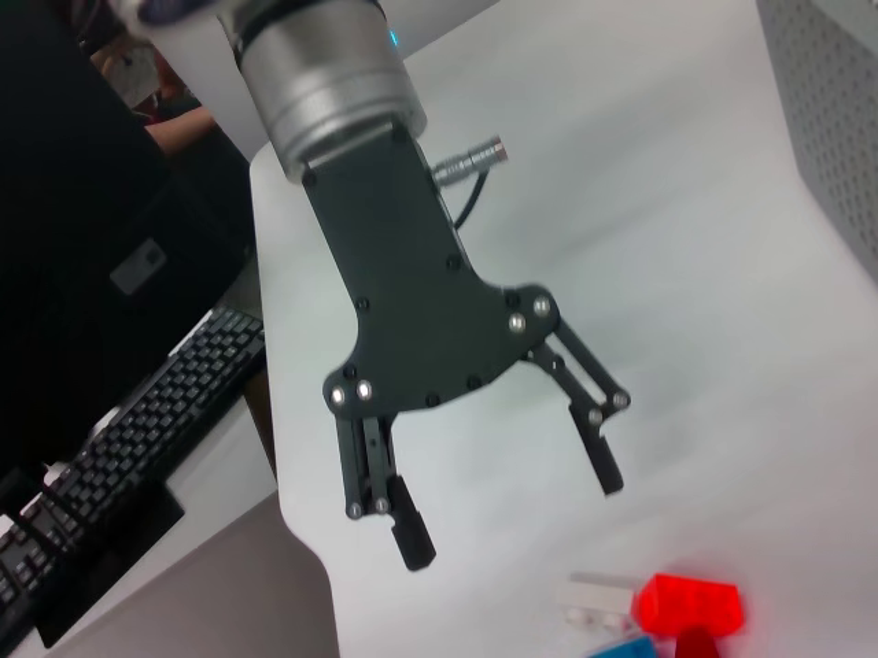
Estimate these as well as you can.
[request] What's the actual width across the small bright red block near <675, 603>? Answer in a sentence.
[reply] The physical width of the small bright red block near <675, 603> comes out to 0.7 in.
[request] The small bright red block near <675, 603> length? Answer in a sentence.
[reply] Tip to tip, the small bright red block near <675, 603> measures about 1.5 in.
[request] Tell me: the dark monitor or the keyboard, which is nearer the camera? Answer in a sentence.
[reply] Comparing how far the dark monitor and the keyboard are from the camera, the nearer is the dark monitor.
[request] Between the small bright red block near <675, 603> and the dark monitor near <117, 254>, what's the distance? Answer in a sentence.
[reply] Taking depth into account, the small bright red block near <675, 603> and the dark monitor near <117, 254> are 22.9 in apart.
